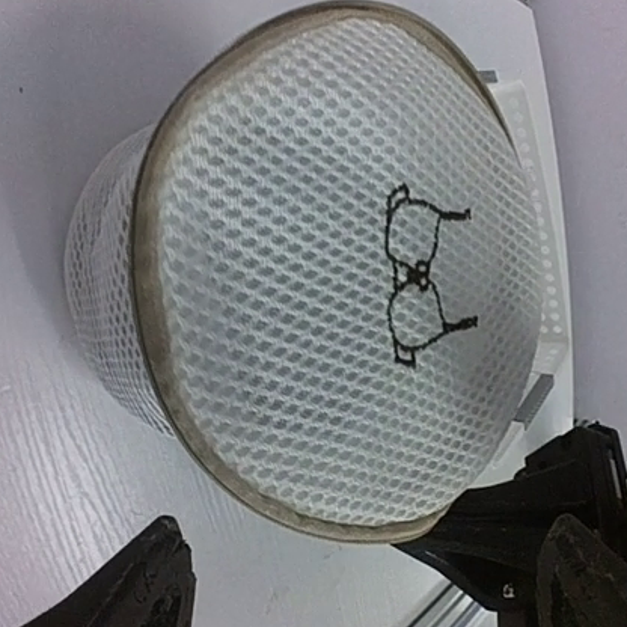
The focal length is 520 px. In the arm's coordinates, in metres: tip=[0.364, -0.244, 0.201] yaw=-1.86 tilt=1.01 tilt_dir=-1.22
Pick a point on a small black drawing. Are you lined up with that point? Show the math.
Small black drawing: pixel (412, 231)
Where the gripper would land if it went straight down: (55, 413)
Gap right in the picture ~ 0.054 m
Gap up in the picture ~ 0.074 m
Picture right, in the arm's axes = (cos(yaw), sin(yaw)) = (cos(-1.86), sin(-1.86)) = (-0.285, -0.958)
Picture up, in the arm's axes = (-sin(yaw), cos(yaw)) = (0.958, -0.285)
Move = gap right * picture right + gap up * picture up = 0.054 * (-0.285, -0.958) + 0.074 * (0.958, -0.285) = (0.056, -0.073) m
New position = tip + move = (0.364, -0.244) + (0.056, -0.073) = (0.420, -0.317) m
Length of the move = sqrt(0.056**2 + (-0.073)**2) = 0.092 m
Lined up (within 0.02 m)? 0.092 >= 0.02, so no
